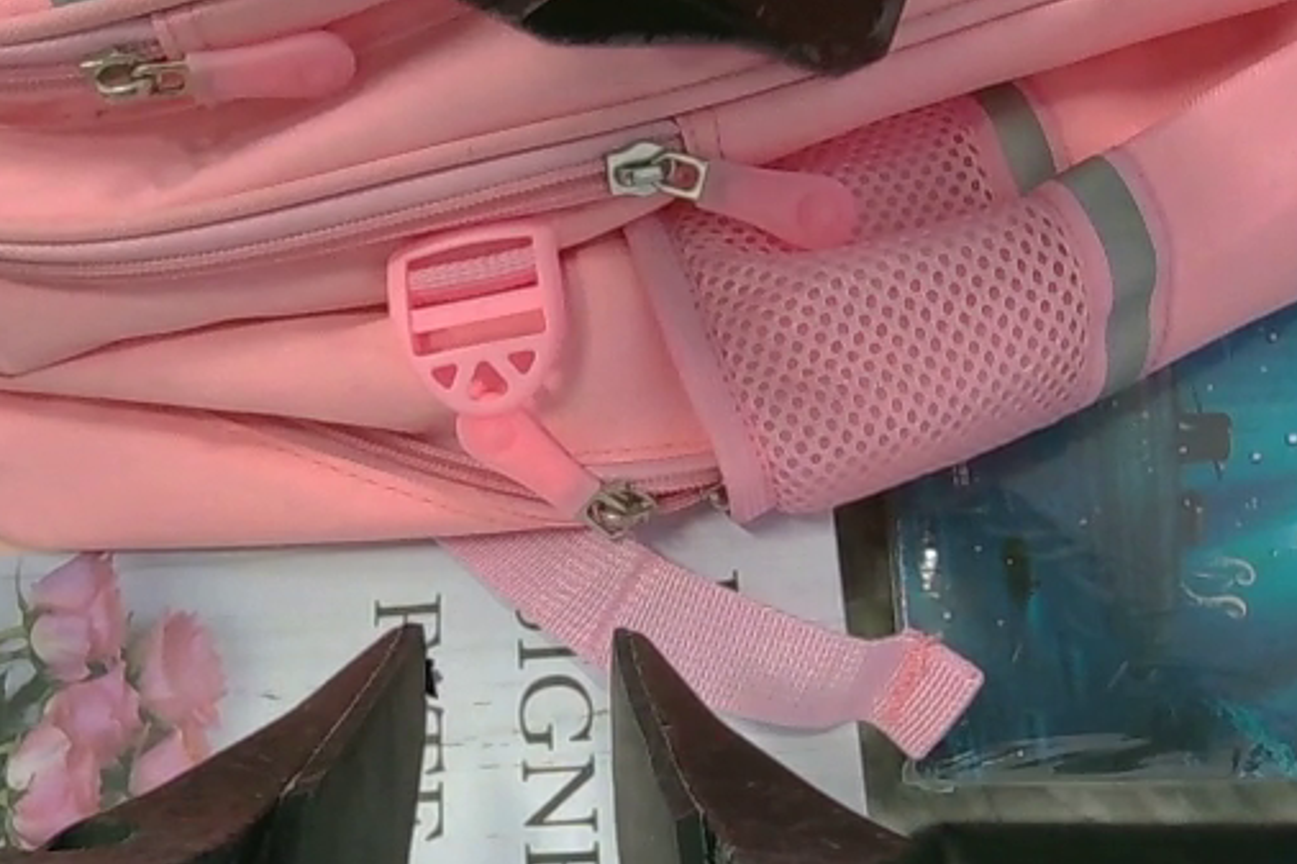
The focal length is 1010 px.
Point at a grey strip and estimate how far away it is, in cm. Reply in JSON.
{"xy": [1098, 183], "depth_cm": 17.7}
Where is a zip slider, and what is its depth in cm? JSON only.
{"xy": [806, 208], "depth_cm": 18.5}
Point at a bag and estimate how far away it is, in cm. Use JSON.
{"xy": [175, 234], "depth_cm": 18.8}
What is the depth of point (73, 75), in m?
0.177
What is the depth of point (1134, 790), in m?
0.205
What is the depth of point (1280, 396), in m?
0.216
